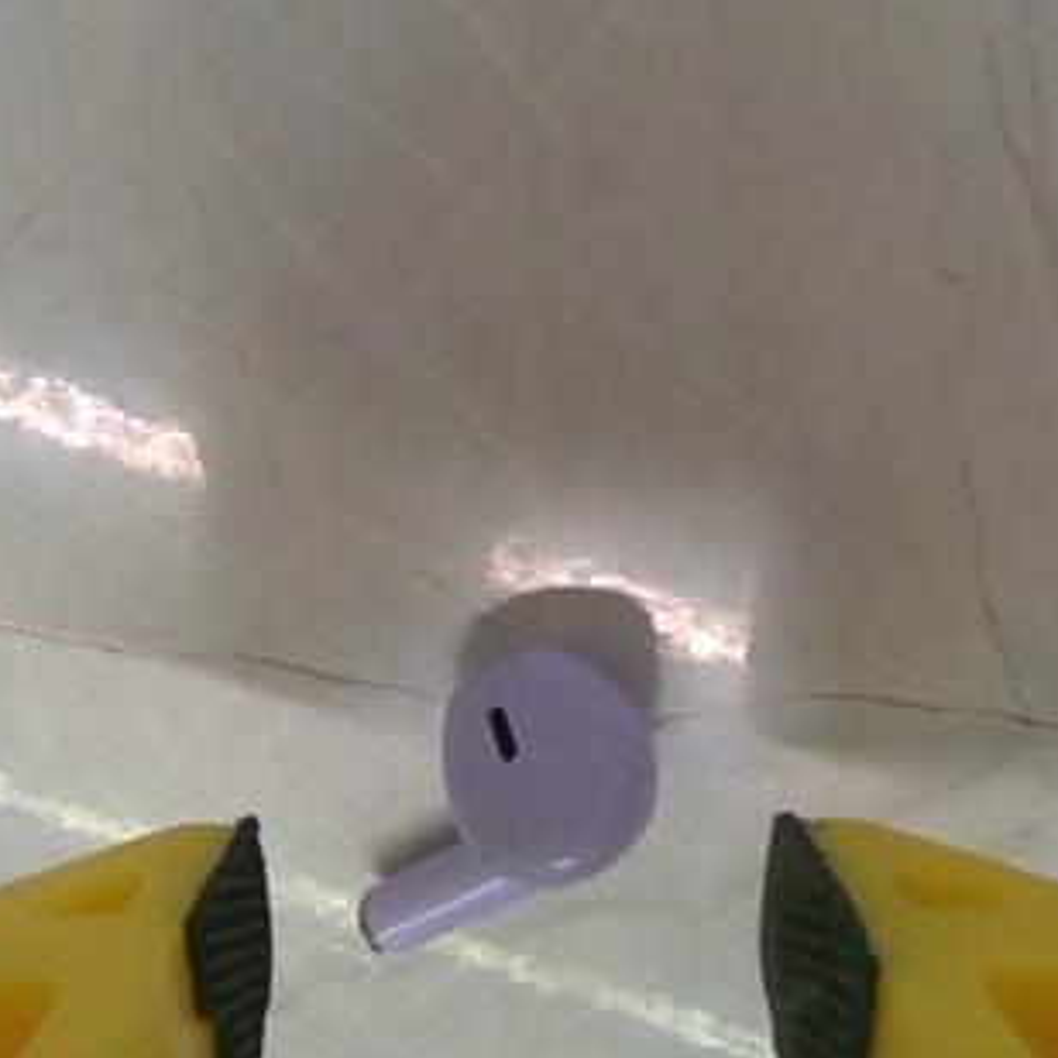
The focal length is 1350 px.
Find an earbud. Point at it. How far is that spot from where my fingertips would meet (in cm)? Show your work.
Where the fingertips would meet: pixel (513, 891), depth: about 9.3 cm
Earbud: pixel (551, 771), depth: about 9.6 cm
Ahead = object depth - fingertip depth = 9.6 - 9.3 = 0.3 cm
Right of the fingertips: about 0.3 cm
Down from the fingertips: about -0.7 cm
Total distance = sqrt(ahead^2 + right^2 + down^2) = sqrt(0.3^2 + 0.3^2 + (-0.7)^2) = 0.8 cm
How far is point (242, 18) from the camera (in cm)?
8.4
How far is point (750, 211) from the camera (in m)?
0.085
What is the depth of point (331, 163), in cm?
8.7
